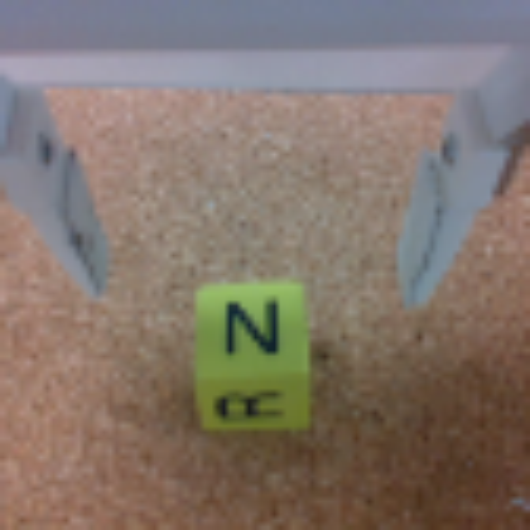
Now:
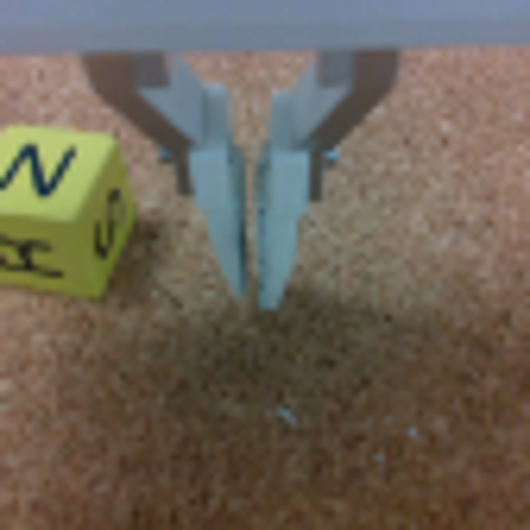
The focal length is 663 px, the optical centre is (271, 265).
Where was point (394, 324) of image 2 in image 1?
out of view
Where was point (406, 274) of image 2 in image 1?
out of view
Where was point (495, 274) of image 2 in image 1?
out of view
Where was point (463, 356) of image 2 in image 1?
out of view
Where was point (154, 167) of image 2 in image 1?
hidden
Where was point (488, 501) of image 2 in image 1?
out of view
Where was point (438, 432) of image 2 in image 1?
out of view
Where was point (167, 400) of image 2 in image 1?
[414, 513]
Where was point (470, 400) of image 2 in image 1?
out of view
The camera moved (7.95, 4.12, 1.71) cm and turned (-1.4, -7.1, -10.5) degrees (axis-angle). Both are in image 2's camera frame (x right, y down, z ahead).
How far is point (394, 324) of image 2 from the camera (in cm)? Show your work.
Match in image 1: out of view, so can't triangulate
Estimated depth ~ 18.9 cm
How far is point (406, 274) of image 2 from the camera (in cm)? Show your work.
Match in image 1: out of view, so can't triangulate
Estimated depth ~ 20.1 cm
